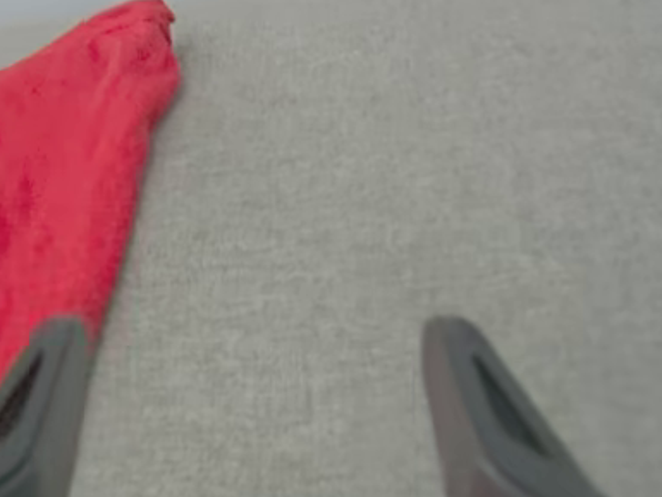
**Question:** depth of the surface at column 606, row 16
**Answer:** 13.1 inches

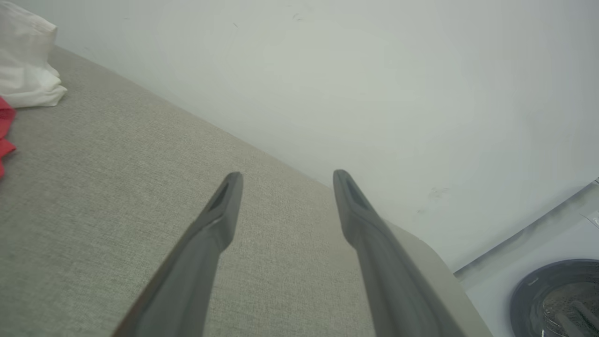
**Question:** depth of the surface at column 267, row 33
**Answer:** 20.8 inches

